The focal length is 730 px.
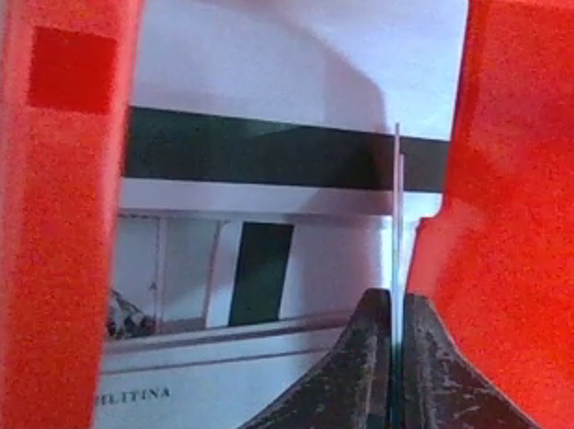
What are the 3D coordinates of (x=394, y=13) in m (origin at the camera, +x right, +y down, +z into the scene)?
(0.024, -0.044, 0.158)

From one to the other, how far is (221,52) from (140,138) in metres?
0.022

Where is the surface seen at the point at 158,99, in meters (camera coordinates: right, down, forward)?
(-0.023, -0.021, 0.139)

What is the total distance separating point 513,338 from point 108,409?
90 millimetres

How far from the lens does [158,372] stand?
0.523 feet

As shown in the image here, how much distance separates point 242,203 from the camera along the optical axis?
0.507 feet

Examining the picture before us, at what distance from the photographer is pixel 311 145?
158mm

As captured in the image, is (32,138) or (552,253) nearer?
(32,138)

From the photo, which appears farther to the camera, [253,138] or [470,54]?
[470,54]

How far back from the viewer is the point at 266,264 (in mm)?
170

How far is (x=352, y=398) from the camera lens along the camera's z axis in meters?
0.094

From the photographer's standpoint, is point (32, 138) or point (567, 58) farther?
point (567, 58)

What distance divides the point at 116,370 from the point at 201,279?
0.087 ft

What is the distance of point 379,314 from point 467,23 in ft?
0.264

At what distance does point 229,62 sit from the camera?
0.471 ft

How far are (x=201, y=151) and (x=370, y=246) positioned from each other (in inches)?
2.17

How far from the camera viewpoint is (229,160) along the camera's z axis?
150mm

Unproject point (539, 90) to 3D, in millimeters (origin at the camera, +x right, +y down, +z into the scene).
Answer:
(55, -27, 153)

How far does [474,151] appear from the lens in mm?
172

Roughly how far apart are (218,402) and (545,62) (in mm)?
104

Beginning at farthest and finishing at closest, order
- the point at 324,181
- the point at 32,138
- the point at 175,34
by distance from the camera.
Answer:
1. the point at 324,181
2. the point at 175,34
3. the point at 32,138

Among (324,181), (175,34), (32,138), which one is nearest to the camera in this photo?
(32,138)

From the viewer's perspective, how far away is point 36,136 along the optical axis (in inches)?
2.74
